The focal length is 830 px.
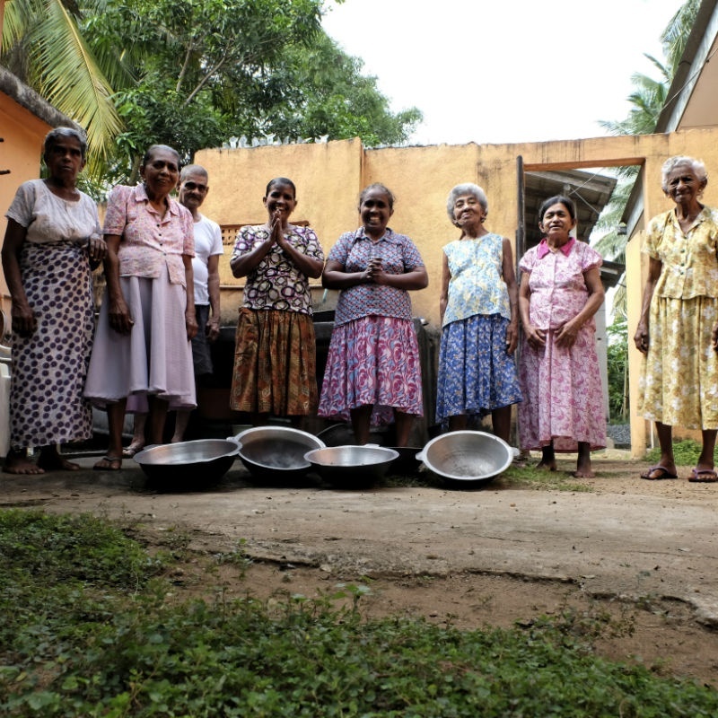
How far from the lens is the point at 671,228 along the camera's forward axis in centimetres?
508

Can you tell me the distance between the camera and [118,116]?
12.7m

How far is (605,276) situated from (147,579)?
14.8 m

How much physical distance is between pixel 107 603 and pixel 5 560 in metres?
0.51

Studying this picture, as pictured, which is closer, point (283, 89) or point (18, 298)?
point (18, 298)

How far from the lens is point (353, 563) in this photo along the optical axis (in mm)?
2477

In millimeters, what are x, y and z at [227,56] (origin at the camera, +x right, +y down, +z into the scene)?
(-2151, -4941, 13508)

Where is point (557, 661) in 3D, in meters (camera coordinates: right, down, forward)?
(0.41, 0.63, 1.72)

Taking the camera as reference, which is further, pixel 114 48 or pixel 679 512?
pixel 114 48

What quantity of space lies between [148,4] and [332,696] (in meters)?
13.0

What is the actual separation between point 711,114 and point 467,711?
10.6m

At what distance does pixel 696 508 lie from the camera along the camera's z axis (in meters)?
3.59

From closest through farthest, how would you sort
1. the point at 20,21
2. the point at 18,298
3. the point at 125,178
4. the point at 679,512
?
the point at 679,512
the point at 18,298
the point at 20,21
the point at 125,178

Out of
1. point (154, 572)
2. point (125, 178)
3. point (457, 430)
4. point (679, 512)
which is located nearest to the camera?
point (154, 572)

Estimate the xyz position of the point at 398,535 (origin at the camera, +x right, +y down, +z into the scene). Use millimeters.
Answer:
(134, 607, 2840)

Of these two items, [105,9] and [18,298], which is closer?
[18,298]

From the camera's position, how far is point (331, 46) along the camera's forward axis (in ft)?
64.4

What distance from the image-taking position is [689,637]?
1988 millimetres

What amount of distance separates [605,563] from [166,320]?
116 inches

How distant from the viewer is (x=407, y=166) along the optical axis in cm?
780

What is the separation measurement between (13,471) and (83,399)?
1.67 ft

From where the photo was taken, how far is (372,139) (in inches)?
577

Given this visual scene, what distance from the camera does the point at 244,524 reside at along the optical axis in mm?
2982
